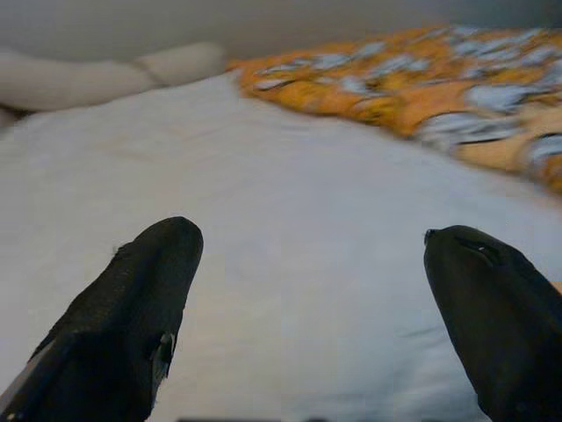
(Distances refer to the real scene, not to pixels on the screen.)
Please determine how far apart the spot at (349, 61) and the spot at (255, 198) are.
76.0 centimetres
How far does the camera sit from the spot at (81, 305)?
6.3 centimetres
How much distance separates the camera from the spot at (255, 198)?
51.8 centimetres
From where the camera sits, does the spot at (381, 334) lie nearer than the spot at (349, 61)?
Yes
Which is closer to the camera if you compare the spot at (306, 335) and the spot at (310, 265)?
The spot at (306, 335)
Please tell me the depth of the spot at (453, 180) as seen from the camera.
47.9 centimetres
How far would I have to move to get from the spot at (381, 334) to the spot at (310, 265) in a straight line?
10.3 centimetres
